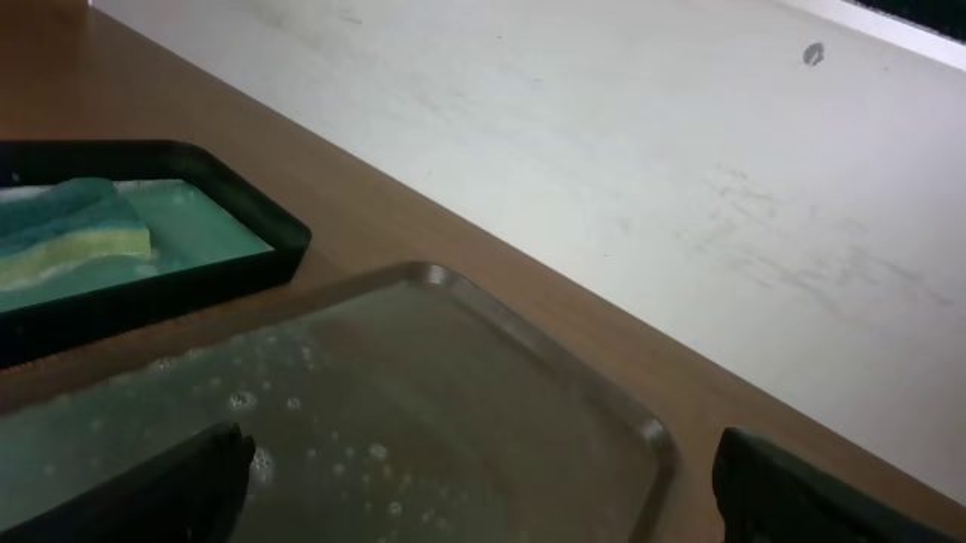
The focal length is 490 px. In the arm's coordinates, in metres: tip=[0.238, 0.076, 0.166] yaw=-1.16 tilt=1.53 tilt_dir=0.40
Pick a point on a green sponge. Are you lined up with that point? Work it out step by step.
Green sponge: at (71, 225)
Where the gripper would land if lowered vertically: below the picture
Gap right in the picture ≈ -0.239 m
Gap up in the picture ≈ 0.234 m
Picture right, in the arm's axes = (cos(yaw), sin(yaw)) = (cos(-1.16), sin(-1.16)) = (0.399, -0.917)
Picture up, in the arm's axes = (-sin(yaw), cos(yaw)) = (0.917, 0.399)
Move = gap right × picture right + gap up × picture up = -0.239 × (0.399, -0.917) + 0.234 × (0.917, 0.399) = (0.119, 0.313) m
New position = tip + move = (0.238, 0.076) + (0.119, 0.313) = (0.357, 0.389) m
Length of the move = √(0.119² + 0.313²) = 0.335 m
Lined up (within 0.02 m)? 0.335 ≥ 0.02, so no
